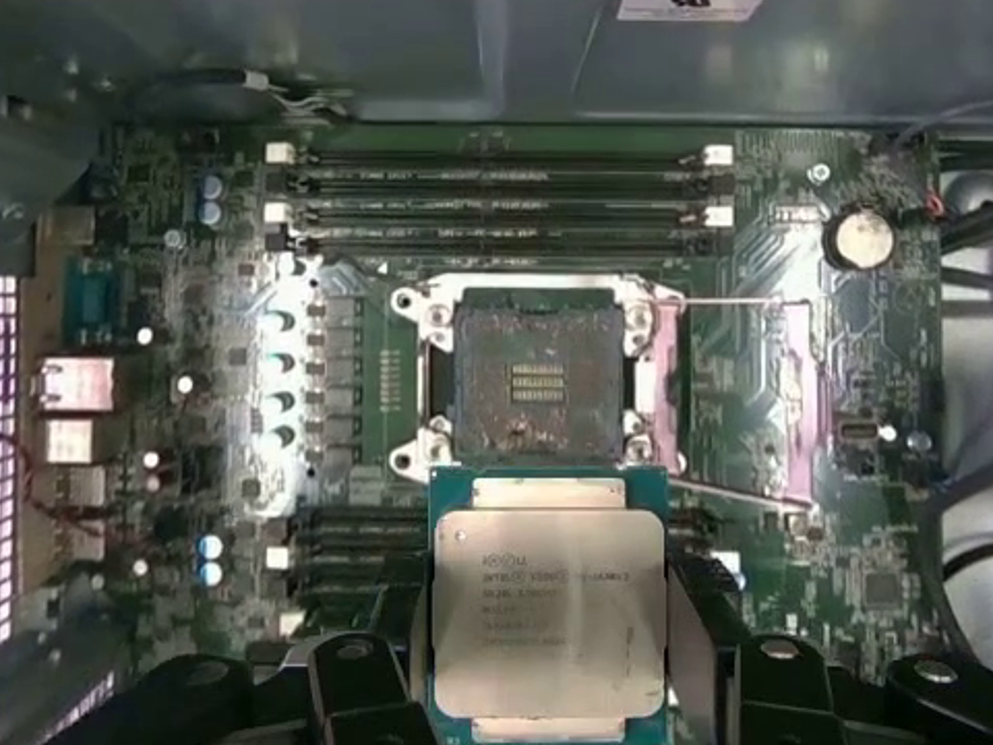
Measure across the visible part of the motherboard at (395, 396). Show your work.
Physical span: about 30.0 cm
Endpoints: (51, 393), (940, 401)
Span in pixels = sqrt((940 - 51)^2 + (401 - 393)^2) = 889 px
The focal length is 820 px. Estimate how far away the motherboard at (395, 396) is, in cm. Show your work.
Depth = focal length * physical span / span in pixels = 820 * 30.0 / 889 = 27.7 cm
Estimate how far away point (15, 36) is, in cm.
19.4
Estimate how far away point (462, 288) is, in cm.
28.9
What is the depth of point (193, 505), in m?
0.288
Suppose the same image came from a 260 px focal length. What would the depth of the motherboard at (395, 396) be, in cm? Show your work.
Depth = focal length * physical span / span in pixels = 260 * 30.0 / 889 = 8.8 cm
